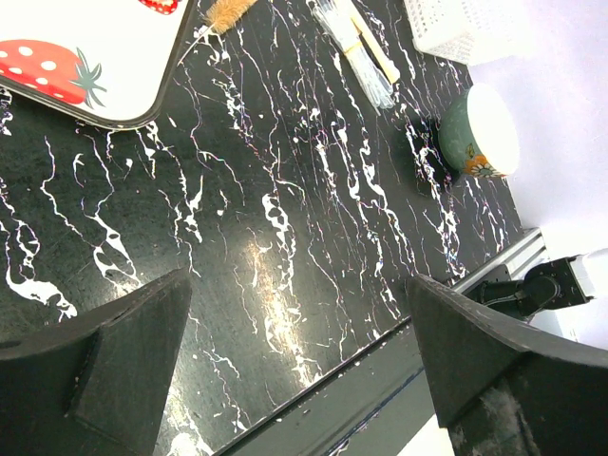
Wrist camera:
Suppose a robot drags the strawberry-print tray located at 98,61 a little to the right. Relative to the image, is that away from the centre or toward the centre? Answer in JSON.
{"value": "toward the centre"}
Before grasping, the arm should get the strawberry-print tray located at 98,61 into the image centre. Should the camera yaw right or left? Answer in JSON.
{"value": "left"}
